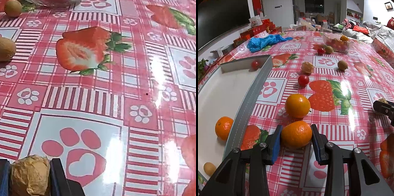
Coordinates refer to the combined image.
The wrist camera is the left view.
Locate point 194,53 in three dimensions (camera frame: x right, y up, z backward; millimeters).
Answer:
(131, 57, -237)

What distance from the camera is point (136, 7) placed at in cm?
29.9

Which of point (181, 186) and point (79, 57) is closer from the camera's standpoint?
point (181, 186)

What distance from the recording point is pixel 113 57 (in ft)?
0.68

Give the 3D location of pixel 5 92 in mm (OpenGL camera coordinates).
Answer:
(-81, 5, -163)

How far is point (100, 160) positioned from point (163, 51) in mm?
152

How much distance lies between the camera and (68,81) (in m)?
0.18

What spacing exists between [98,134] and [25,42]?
137 millimetres

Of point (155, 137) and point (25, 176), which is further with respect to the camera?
point (155, 137)

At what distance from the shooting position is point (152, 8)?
0.31m

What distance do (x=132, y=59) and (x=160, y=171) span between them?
0.382 feet

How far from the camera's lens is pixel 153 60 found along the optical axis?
0.21 metres

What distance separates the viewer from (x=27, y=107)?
0.16 metres

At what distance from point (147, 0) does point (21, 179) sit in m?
0.35

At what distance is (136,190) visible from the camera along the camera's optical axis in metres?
0.12

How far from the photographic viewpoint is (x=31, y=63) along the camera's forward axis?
189mm

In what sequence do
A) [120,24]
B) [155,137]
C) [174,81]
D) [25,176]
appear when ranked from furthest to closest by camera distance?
[120,24] → [174,81] → [155,137] → [25,176]
